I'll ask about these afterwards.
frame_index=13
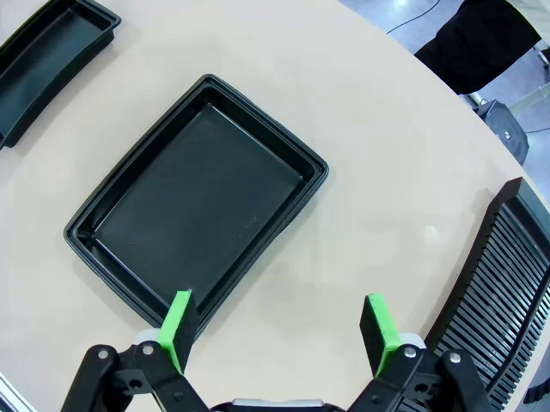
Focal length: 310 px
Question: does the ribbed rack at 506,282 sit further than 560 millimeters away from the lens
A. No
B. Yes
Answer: A

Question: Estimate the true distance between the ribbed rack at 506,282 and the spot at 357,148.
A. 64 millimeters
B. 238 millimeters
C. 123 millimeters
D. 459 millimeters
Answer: B

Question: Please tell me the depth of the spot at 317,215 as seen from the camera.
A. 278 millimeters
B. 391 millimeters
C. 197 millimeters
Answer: A

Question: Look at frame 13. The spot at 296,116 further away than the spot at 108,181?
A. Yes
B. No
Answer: A

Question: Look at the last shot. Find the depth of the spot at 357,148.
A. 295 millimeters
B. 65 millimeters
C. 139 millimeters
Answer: A

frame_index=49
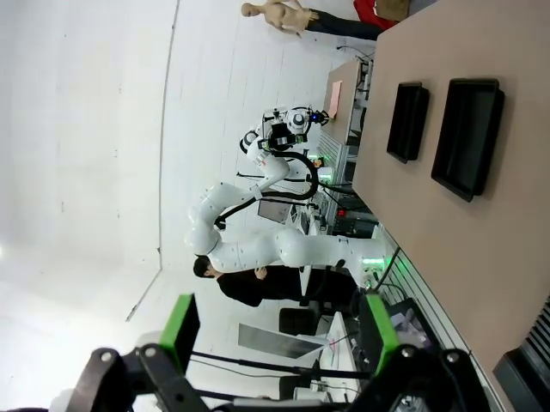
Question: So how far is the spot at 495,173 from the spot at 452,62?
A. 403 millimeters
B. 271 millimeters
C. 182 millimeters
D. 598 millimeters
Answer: B

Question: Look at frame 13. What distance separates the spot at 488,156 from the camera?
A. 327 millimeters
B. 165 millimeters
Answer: A

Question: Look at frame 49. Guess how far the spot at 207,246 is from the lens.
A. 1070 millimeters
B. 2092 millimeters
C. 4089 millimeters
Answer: A

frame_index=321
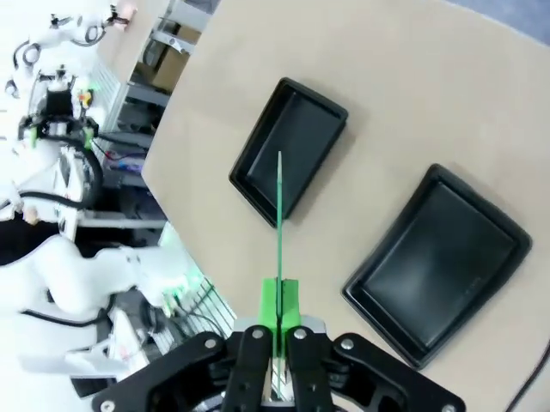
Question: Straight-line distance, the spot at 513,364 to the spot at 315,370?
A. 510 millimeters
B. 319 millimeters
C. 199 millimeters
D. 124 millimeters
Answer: B

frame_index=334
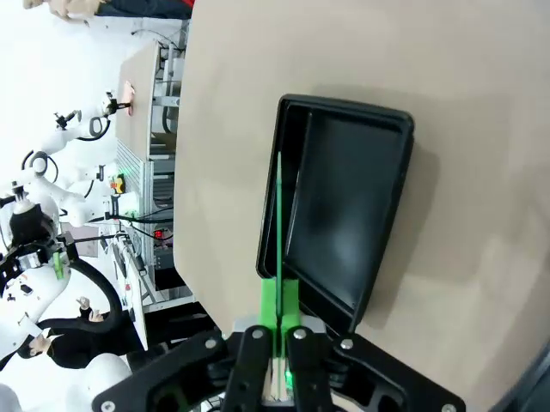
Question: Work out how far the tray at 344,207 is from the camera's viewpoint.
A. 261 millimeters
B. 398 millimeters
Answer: A

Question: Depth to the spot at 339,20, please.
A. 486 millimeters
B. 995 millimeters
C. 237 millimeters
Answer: C

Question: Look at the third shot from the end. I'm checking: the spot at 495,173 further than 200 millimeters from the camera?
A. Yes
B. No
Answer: A

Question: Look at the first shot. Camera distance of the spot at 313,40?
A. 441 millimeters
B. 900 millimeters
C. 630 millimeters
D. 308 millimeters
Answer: D

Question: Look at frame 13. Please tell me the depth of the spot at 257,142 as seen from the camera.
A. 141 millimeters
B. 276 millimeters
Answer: B

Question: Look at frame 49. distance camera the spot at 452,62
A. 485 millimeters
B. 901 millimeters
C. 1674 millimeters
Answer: A

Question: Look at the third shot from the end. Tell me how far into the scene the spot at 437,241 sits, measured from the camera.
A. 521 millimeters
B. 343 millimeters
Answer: A

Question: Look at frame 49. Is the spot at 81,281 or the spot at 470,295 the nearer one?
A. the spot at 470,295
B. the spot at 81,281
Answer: A

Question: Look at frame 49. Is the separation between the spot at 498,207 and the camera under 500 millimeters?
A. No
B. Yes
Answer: B

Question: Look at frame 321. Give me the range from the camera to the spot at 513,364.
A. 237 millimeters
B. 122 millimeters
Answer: A

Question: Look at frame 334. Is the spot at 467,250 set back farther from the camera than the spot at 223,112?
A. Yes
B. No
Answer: B

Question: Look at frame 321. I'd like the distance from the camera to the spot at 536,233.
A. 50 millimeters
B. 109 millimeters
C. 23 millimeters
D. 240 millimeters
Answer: D

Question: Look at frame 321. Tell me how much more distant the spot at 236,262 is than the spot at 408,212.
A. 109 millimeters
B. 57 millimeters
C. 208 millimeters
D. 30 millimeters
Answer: C

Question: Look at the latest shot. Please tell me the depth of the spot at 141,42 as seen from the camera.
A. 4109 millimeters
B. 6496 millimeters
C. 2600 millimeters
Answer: C

